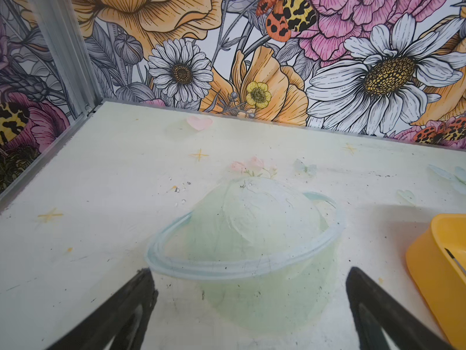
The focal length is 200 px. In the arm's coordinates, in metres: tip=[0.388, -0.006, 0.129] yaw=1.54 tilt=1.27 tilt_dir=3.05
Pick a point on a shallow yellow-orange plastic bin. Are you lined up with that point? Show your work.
Shallow yellow-orange plastic bin: at (459, 311)
Spot straight below the gripper: (228, 329)
Gap right in the image: about 0.219 m
Gap up in the image: about 0.011 m
Image right, in the arm's axes = (cos(yaw), sin(yaw)) = (cos(1.54), sin(1.54)) = (0.031, 1.000)
Image up, in the arm's axes = (-sin(yaw), cos(yaw)) = (-1.000, 0.031)
Move = gap right * image right + gap up * image up = 0.219 * (0.031, 1.000) + 0.011 * (-1.000, 0.031) = (-0.004, 0.219) m
Goal = tip + move = (0.388, -0.006) + (-0.004, 0.219) = (0.384, 0.213) m
Distance to move = sqrt((-0.004)^2 + 0.219^2) = 0.219 m
Lined up (within 0.02 m)? 0.219 >= 0.02, so no
